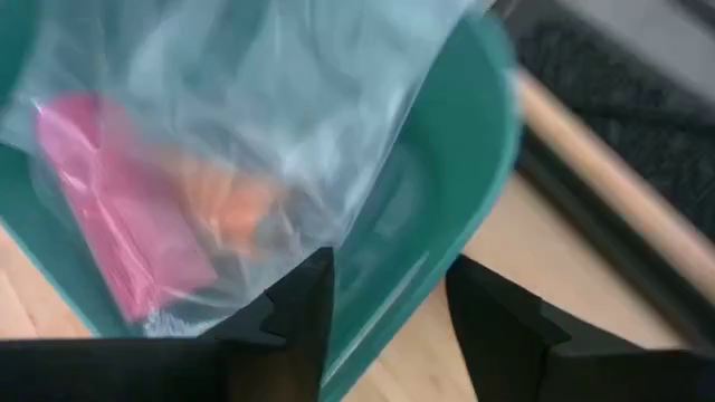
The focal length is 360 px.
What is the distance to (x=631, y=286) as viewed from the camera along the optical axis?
18.9cm

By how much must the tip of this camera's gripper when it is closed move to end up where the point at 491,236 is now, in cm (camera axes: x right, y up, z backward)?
(6.5, -0.1, -9.9)

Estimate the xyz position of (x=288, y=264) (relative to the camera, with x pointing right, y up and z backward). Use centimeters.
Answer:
(-3.7, -3.2, -18.7)

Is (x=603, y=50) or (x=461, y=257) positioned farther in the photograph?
(x=603, y=50)

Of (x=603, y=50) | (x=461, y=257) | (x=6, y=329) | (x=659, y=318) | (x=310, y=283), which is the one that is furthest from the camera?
(x=603, y=50)

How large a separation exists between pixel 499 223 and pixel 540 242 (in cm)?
2.4

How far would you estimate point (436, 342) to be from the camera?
205 mm

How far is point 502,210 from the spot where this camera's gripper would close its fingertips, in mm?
124

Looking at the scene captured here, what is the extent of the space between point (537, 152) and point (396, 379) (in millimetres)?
151

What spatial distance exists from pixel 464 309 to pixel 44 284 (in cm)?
30.9

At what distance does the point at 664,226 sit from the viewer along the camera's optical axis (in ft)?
0.614

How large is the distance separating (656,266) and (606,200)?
0.040 meters

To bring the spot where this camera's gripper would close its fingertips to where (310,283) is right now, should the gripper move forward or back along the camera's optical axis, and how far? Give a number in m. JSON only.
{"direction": "back", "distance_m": 0.029}

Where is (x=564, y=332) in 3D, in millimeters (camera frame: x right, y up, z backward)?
(36, -23, -62)

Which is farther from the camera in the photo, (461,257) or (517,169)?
(517,169)

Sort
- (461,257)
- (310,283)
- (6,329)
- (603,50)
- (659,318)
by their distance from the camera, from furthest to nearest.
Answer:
(603,50) > (6,329) > (659,318) > (461,257) > (310,283)

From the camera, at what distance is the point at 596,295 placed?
193mm

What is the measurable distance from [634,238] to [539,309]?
0.515 feet

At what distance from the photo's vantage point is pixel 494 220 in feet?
0.687

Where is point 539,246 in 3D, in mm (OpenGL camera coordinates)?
(101, -25, -203)

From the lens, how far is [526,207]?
0.680 ft

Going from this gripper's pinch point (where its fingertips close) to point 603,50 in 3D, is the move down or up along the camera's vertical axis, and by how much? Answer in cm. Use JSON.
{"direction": "up", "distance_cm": 22.9}

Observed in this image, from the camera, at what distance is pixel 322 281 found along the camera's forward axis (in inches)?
3.27

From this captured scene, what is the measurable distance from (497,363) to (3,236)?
1.177ft

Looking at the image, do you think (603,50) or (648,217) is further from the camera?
(603,50)

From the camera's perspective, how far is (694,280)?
0.176 meters

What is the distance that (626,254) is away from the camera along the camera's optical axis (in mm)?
186
